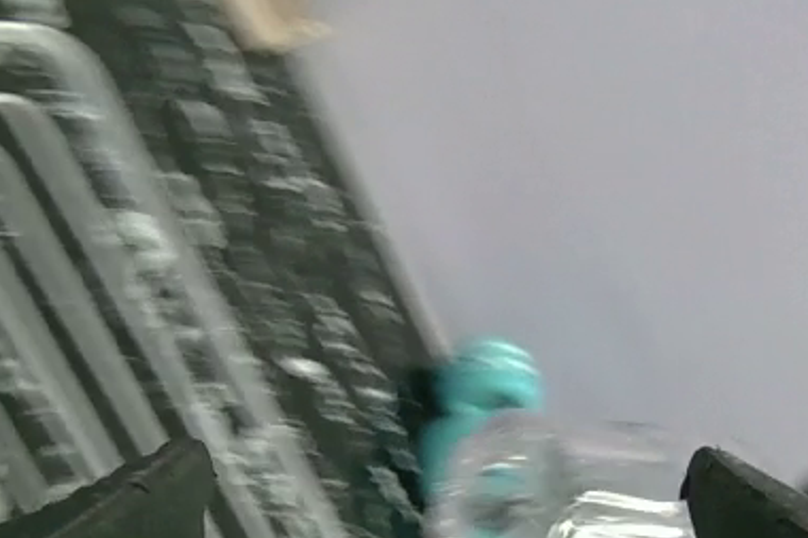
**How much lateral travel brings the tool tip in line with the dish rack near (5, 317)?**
For the dish rack near (5, 317): 8.6 in to the left.

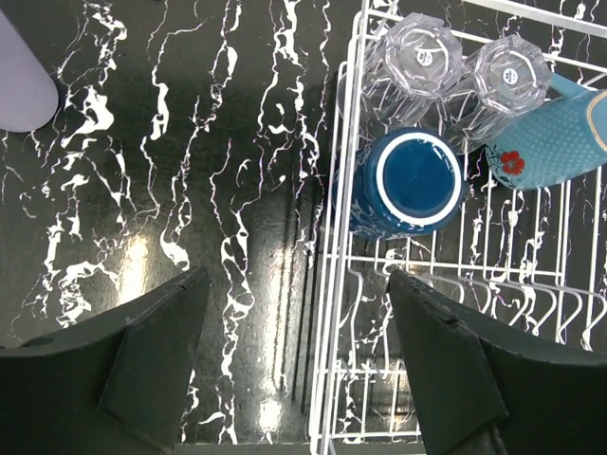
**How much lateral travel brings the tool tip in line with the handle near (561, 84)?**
For the handle near (561, 84): 8.6 in to the right.

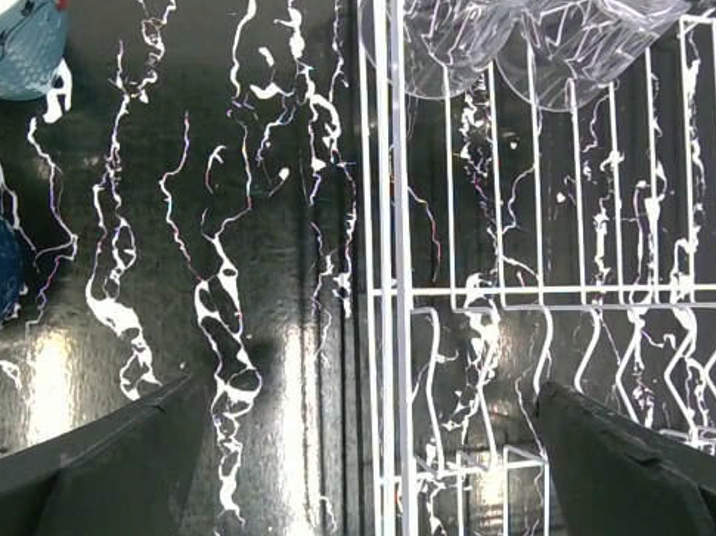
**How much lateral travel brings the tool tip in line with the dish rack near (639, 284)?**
For the dish rack near (639, 284): 7.4 in to the right.

